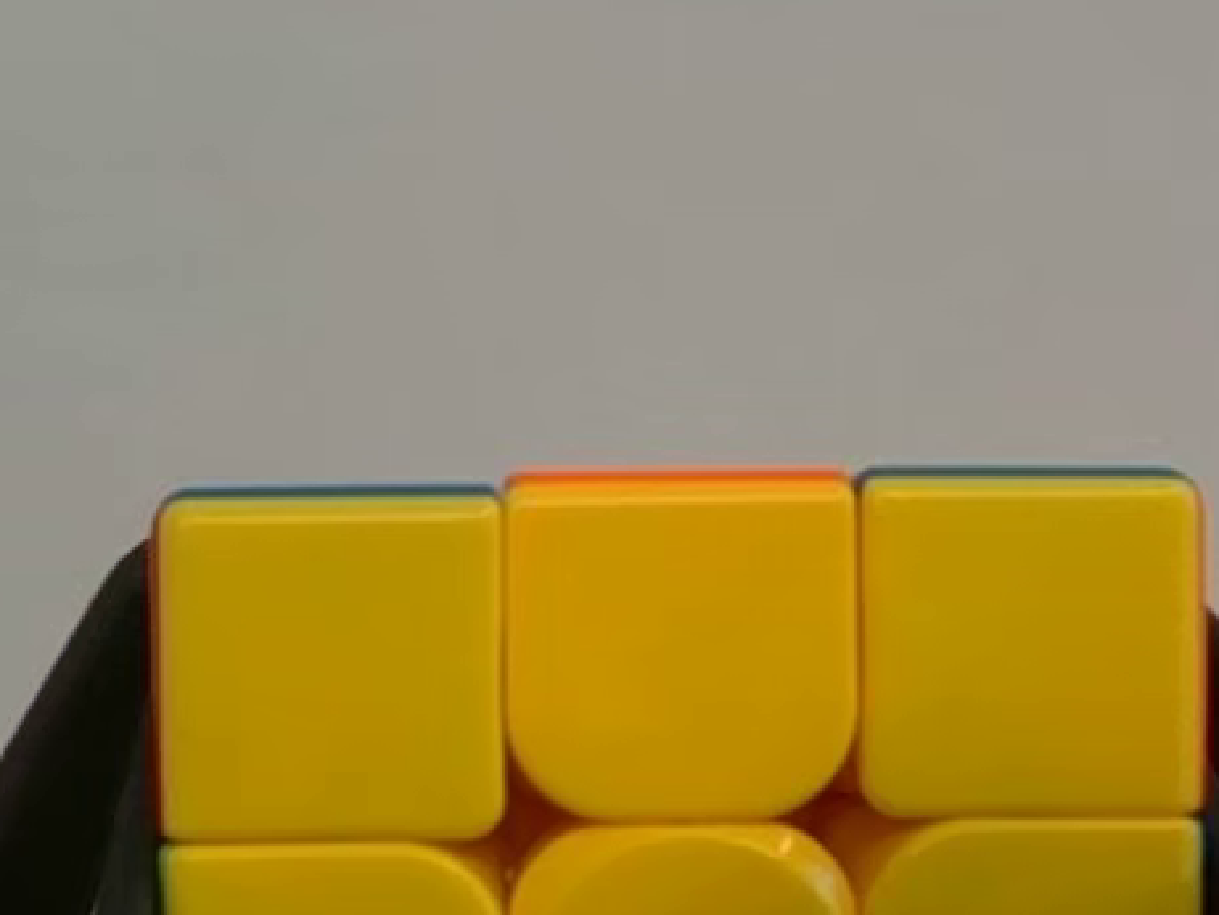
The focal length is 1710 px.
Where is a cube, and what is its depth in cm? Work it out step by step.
Pixel: (323, 588)
Opposite edges: (157, 665), (501, 665)
Apparent size = 501 − 157 = 344 px
True size ≈ 2.0 cm
Depth = focal length × true size ÷ apparent size = 1710 × 2.0 ÷ 344 = 9.9 cm
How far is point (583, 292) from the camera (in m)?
0.22
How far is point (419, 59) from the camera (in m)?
0.23
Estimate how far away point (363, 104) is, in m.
0.23
